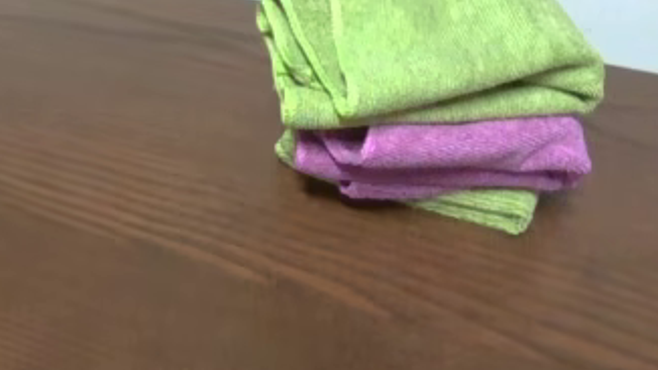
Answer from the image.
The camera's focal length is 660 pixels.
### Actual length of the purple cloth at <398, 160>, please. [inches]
Maybe 5.8 in.

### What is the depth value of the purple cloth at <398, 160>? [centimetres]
I'd say 32.0 cm.

